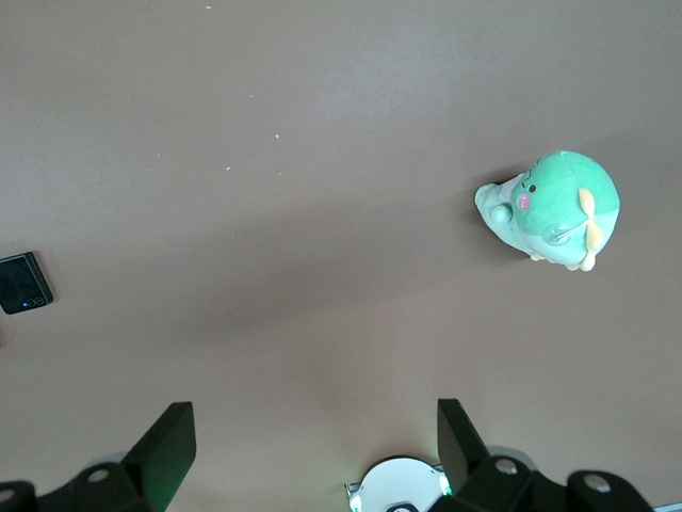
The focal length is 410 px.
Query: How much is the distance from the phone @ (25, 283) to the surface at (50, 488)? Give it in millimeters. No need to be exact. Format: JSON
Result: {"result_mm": 400}
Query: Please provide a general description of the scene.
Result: A mint-green plush toy with a pink cheek lies towards the right of a plain greyish surface, while a dark rectangular device is partly visible at the left edge. Two black gripper fingers extend into view from the bottom, and a rounded white object with glowing lights is partly visible between them. A few tiny light specks are scattered across the upper part of the surface.
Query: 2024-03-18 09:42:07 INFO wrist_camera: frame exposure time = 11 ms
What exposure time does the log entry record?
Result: The log entry records an exposure time of 11 ms.
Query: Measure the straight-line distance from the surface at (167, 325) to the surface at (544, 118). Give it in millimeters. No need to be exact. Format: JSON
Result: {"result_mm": 632}
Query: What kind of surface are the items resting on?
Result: A smooth, plain greyish surface.
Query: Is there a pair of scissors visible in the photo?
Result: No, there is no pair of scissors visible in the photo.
